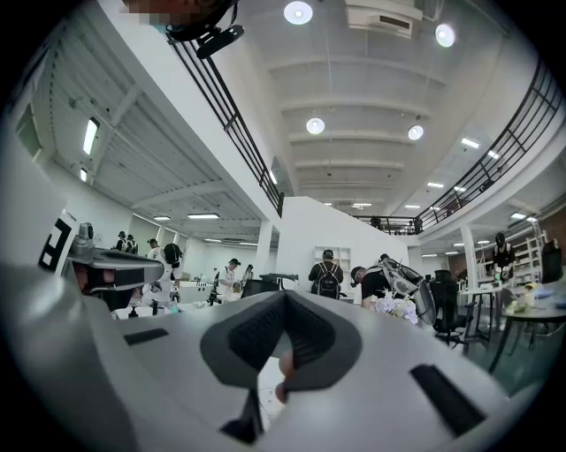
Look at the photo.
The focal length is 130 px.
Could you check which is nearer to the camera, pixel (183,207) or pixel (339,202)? Pixel (183,207).
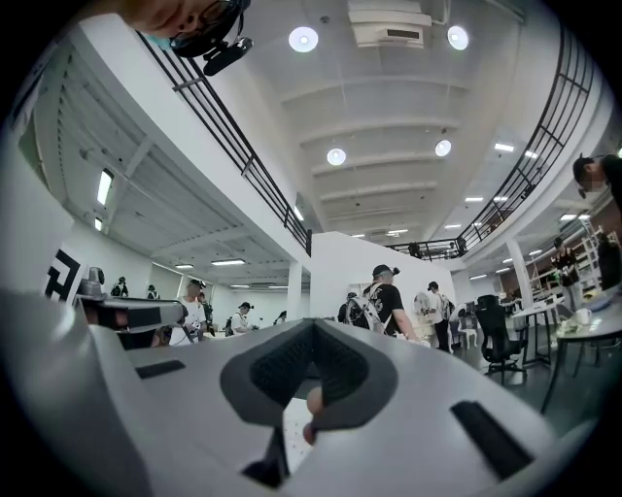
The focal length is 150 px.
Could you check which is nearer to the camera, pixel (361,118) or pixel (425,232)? Pixel (361,118).
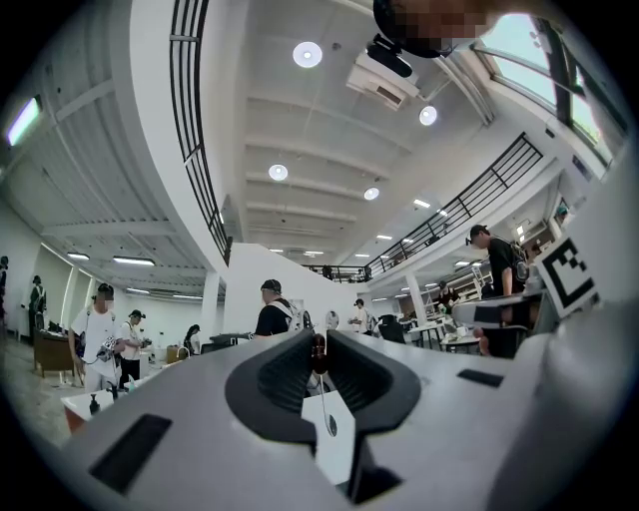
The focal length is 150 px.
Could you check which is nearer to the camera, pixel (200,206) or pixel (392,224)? Pixel (200,206).
